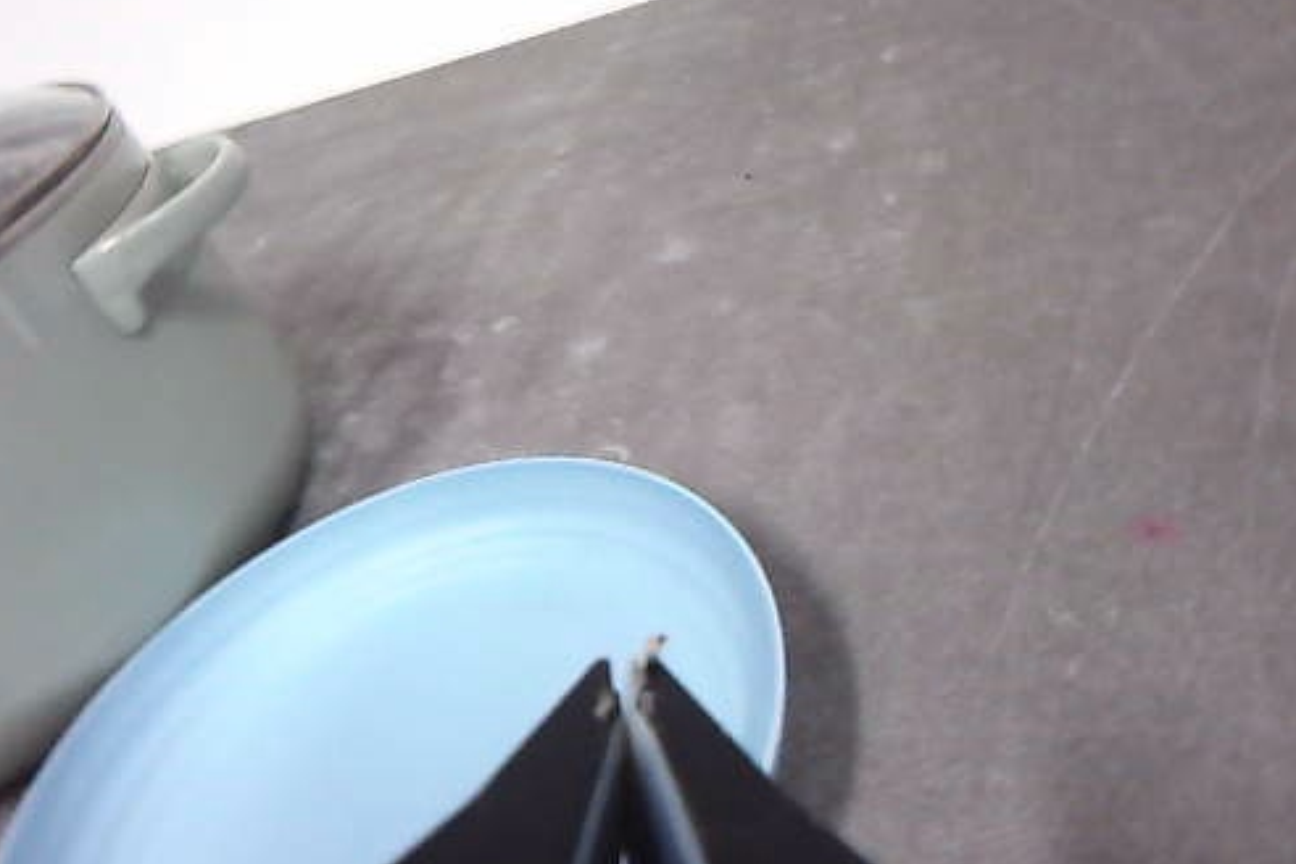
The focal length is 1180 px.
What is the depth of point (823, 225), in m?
0.445
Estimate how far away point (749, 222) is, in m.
0.469
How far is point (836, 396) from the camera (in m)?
0.359
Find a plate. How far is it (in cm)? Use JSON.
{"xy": [346, 688], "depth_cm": 32.7}
